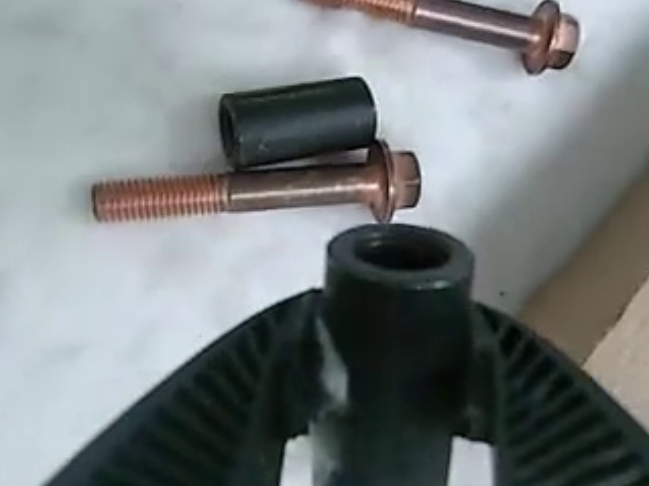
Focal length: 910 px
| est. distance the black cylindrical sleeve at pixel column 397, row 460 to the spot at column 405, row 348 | 17 mm. |
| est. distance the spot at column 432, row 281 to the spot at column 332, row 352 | 17 mm. |
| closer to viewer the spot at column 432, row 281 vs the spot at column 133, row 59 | The spot at column 432, row 281. |
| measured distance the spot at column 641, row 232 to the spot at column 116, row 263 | 121 mm. |
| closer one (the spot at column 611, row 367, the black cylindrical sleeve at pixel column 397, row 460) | The black cylindrical sleeve at pixel column 397, row 460. |
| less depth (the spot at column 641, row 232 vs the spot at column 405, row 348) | The spot at column 405, row 348. |
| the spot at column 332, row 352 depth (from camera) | 122 mm. |
